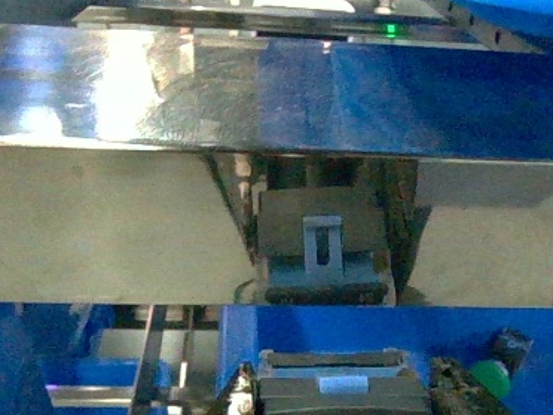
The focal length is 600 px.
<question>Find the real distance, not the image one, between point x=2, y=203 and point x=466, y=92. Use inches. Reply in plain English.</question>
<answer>The distance is about 3.8 inches.</answer>
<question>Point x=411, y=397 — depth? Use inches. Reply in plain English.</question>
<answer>The camera is 3.5 inches from point x=411, y=397.</answer>
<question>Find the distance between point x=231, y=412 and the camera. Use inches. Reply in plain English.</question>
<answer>It's 3.1 inches away.</answer>
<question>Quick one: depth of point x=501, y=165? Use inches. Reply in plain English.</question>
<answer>About 4.5 inches.</answer>
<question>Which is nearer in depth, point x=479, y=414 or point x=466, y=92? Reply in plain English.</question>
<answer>Point x=479, y=414, by the look of it.</answer>
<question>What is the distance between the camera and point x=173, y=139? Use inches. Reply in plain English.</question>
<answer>4.2 inches.</answer>
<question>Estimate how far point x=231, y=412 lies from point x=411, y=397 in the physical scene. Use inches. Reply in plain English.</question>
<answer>Roughly 1.2 inches in a straight line.</answer>
